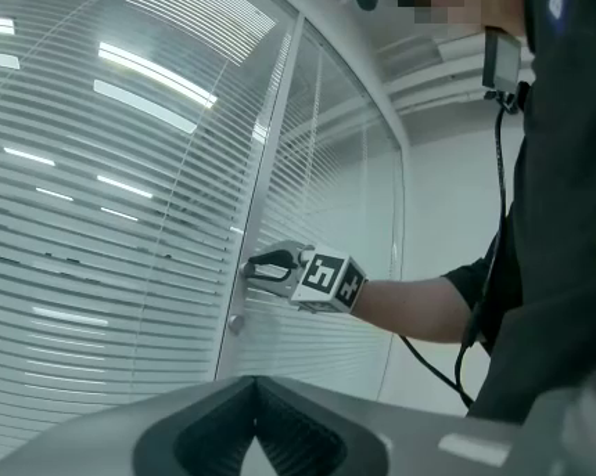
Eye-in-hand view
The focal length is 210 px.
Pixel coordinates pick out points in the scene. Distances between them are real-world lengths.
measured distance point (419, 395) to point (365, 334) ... 58.2 cm
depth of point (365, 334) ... 78.7 cm
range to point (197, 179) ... 37.4 cm
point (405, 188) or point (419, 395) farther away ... point (405, 188)
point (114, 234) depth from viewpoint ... 25.2 cm
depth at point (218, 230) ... 39.1 cm
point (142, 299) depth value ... 26.9 cm
